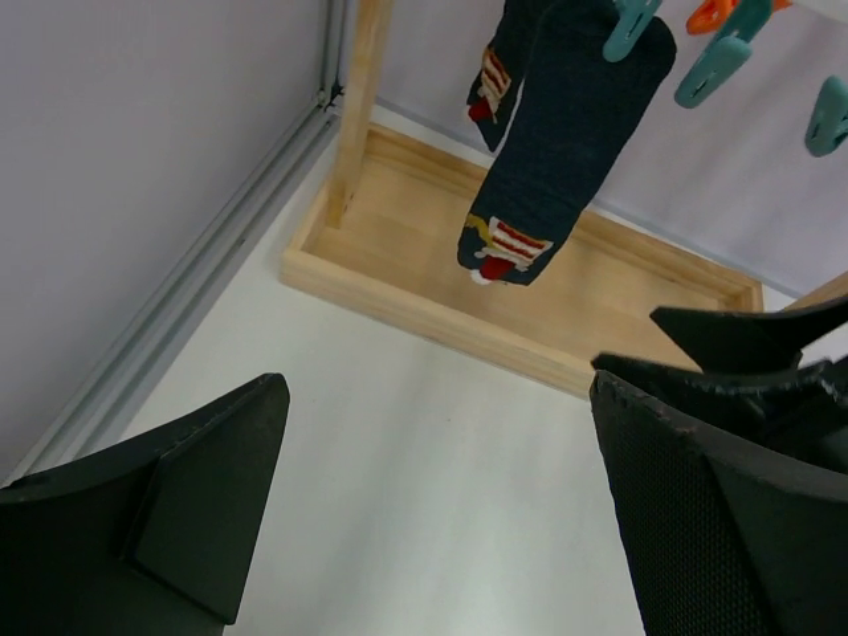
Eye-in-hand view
Operator: What's the range from the camera to the sock at pixel 584,102 in m? Round it.
Robot: 0.30 m.
Operator: how far do the fingers have to go forward to get to the dangling teal clip at pixel 626,40
Use m. Round it.
Robot: 0.20 m.
Operator: How far left or right should I steer the arm to line up with the sock at pixel 584,102 in m? Round it.
Robot: 0.09 m to the right.
Operator: From the wrist camera, does the dangling teal clip at pixel 626,40 show up left or right of the gripper?
Robot: Right.
